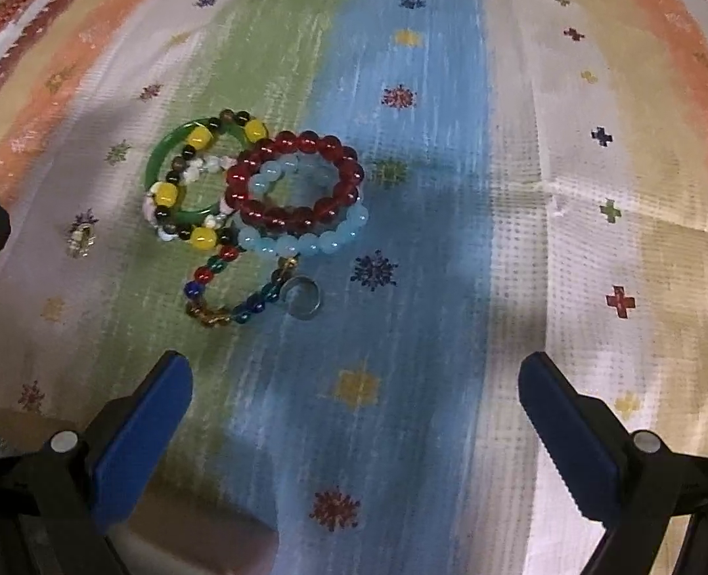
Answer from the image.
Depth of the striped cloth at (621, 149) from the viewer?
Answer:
220 millimetres
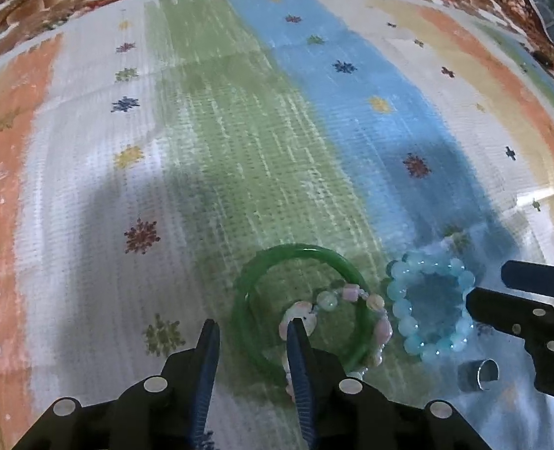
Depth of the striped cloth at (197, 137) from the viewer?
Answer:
196 millimetres
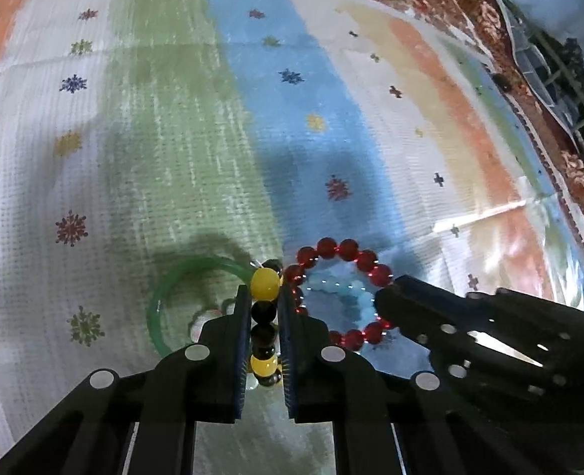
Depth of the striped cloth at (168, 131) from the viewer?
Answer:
194 millimetres
